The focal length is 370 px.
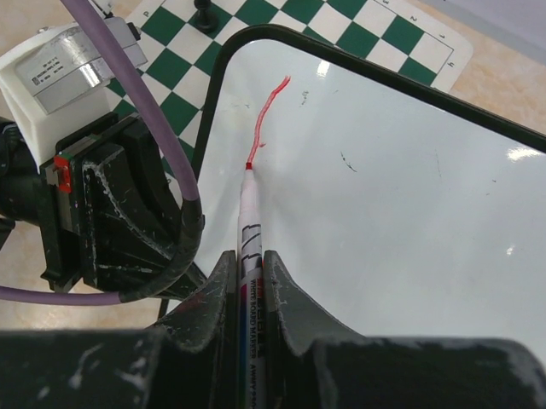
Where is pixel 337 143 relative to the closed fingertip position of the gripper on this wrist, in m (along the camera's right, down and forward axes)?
(0.036, -0.049, 0.016)

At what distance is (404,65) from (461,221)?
0.29 meters

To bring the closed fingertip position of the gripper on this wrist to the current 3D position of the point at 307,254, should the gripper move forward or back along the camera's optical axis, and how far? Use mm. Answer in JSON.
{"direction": "forward", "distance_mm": 54}

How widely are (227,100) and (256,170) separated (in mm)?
37

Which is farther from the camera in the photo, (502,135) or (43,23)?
(43,23)

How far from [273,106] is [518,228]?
4.66 inches

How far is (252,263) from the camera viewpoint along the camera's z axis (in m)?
0.12

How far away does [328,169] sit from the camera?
172mm

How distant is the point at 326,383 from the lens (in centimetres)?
3.1

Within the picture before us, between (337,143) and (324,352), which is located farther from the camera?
(337,143)

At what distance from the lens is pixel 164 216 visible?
22.5 centimetres

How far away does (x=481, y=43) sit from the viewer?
416 mm

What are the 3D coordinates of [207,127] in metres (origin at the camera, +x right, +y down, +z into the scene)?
(-0.032, -0.037, 0.179)

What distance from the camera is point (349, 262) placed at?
0.20 m

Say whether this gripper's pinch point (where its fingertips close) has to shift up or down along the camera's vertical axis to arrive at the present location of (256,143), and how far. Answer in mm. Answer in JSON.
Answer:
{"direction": "up", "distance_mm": 50}

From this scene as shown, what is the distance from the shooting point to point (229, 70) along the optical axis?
161 mm

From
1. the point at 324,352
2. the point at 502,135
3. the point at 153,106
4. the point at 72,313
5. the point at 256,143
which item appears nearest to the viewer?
the point at 324,352

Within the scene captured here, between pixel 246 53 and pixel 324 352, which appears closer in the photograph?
pixel 324 352

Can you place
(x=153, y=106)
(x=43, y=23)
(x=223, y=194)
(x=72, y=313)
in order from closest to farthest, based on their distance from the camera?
(x=153, y=106)
(x=223, y=194)
(x=72, y=313)
(x=43, y=23)

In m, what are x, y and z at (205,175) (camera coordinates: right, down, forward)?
(-0.036, -0.016, 0.195)

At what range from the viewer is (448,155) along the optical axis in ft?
0.50

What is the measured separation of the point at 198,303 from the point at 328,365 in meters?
0.06

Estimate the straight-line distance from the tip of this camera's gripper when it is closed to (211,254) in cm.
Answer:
8.5

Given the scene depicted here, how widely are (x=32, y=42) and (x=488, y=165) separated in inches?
7.53

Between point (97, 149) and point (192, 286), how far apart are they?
101 millimetres

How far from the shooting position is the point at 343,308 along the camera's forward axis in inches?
8.51

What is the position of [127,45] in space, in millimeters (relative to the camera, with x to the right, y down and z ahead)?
(-67, -73, 167)
